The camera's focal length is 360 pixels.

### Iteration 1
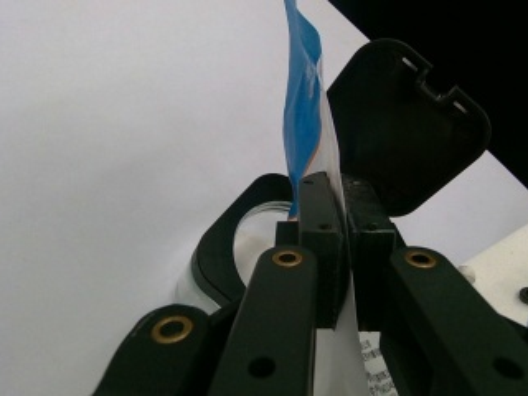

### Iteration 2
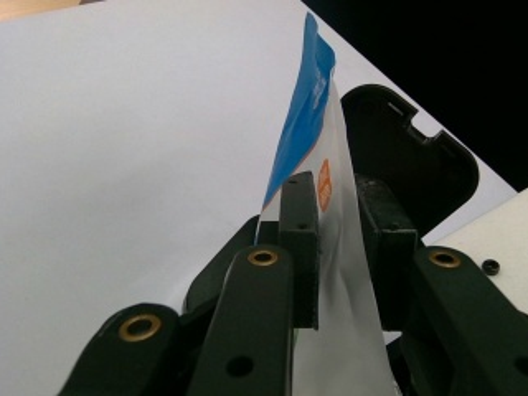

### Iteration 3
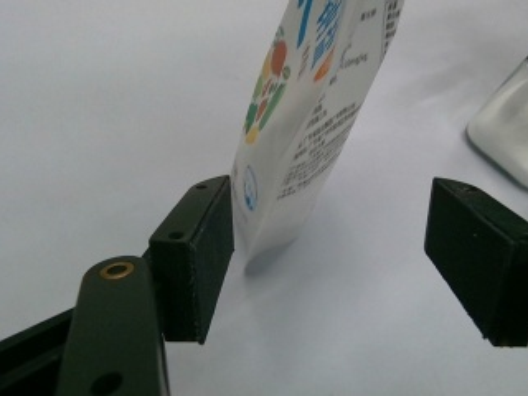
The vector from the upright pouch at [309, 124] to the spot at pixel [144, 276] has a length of 7 cm.
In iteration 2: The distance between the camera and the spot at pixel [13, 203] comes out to 24 cm.
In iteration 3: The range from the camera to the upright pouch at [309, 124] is 11 cm.
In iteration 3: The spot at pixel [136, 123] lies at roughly 21 cm from the camera.
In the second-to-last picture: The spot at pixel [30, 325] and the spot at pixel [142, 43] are 26 cm apart.
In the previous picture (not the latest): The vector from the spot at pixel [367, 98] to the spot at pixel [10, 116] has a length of 25 cm.
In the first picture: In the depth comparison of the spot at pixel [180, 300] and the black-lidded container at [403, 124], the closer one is the black-lidded container at [403, 124].
